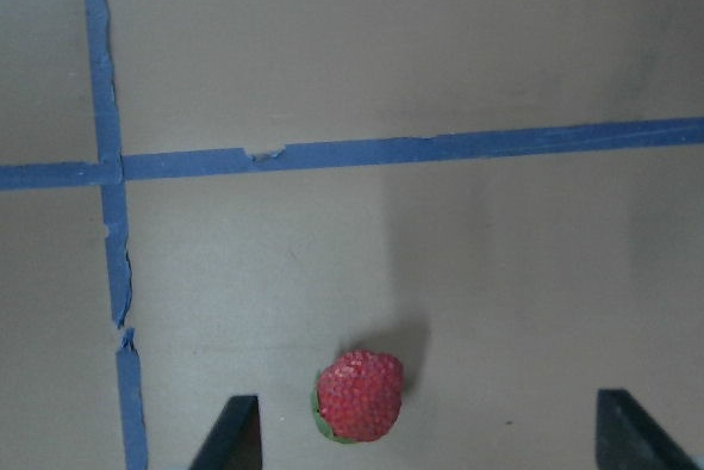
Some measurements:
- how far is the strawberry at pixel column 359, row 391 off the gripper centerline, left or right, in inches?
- 0.8 inches to the left
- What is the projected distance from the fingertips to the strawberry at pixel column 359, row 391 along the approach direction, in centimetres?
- ~3.0 centimetres
